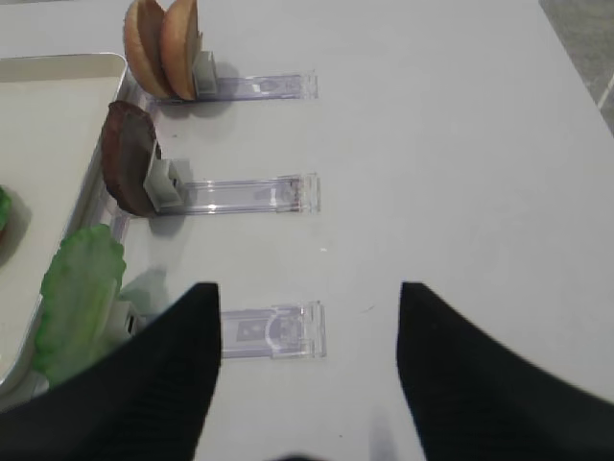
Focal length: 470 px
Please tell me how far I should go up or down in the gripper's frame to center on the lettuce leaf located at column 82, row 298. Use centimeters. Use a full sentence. For the arm to point straight at the lettuce leaf located at column 82, row 298, its up/down shift in the tool frame is 7.9 cm down.
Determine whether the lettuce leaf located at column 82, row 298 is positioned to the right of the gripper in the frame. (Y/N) N
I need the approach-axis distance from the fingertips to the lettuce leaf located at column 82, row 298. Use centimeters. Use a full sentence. The approach-axis offset between the TCP and the lettuce leaf located at column 82, row 298 is 13.7 cm.
